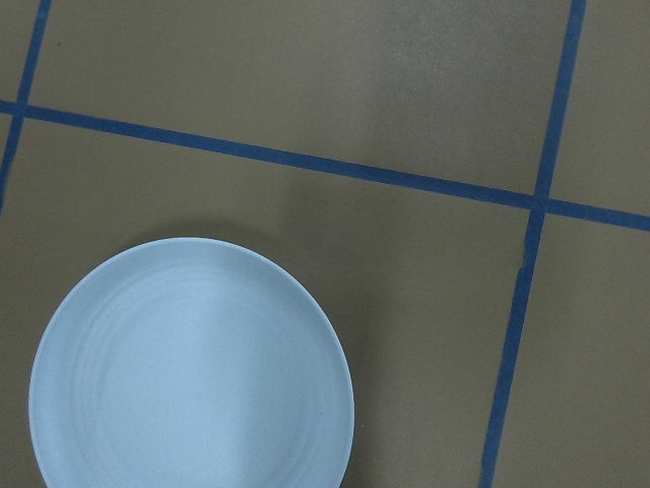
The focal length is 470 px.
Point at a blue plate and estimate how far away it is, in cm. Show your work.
Pixel: (194, 367)
Endpoints: (34, 362), (346, 362)
Size in pixels = 346 - 34 = 312 px
Real size: about 22.2 cm
Distance from the camera = focal length * real size / size in pixels = 470 * 22.2 / 312 = 33.4 cm
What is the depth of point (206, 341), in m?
0.340
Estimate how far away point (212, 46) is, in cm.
35.5
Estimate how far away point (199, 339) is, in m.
0.341
